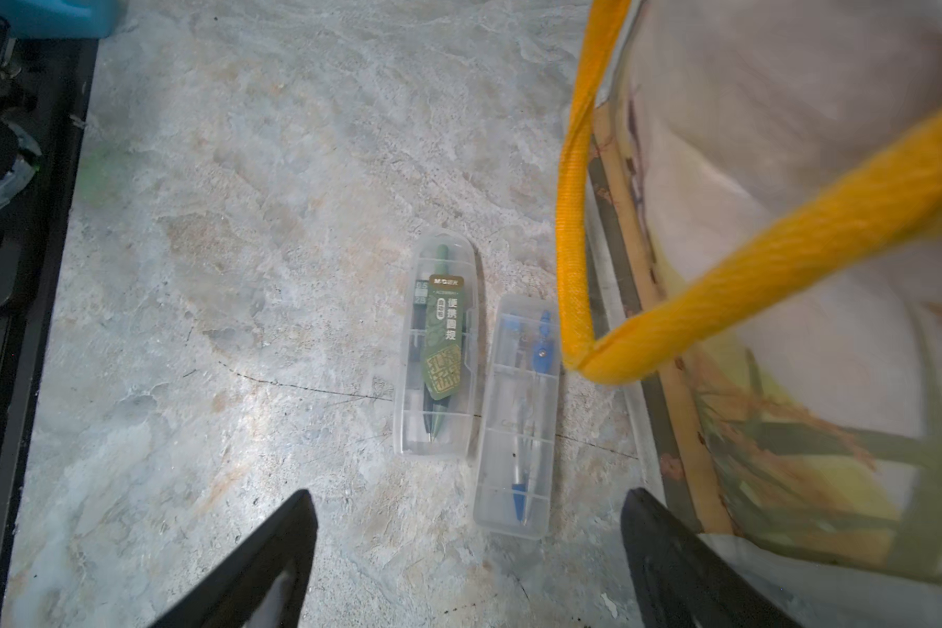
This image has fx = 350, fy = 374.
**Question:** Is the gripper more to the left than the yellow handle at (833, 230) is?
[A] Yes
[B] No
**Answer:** A

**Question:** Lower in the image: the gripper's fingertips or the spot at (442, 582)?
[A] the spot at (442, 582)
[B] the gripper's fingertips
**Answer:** A

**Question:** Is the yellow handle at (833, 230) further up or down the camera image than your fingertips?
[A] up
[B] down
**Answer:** A

